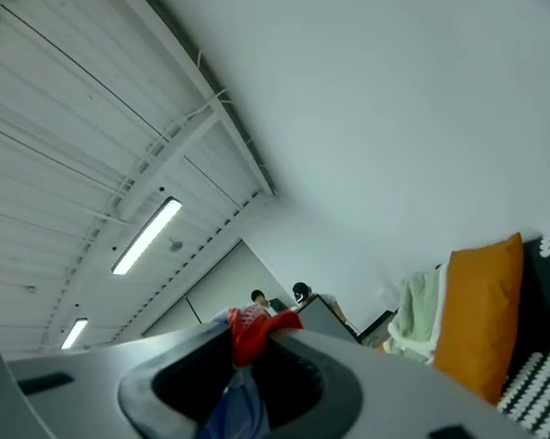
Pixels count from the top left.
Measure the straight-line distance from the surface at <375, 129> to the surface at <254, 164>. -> Roughly 157 centimeters
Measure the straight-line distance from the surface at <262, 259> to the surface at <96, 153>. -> Roughly 226 centimeters
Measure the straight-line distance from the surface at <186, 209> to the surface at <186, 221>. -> Roughly 21 centimeters
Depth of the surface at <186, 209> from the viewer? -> Roughly 203 centimeters
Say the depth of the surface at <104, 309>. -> Roughly 186 centimeters
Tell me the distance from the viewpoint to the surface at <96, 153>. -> Roughly 96 centimeters
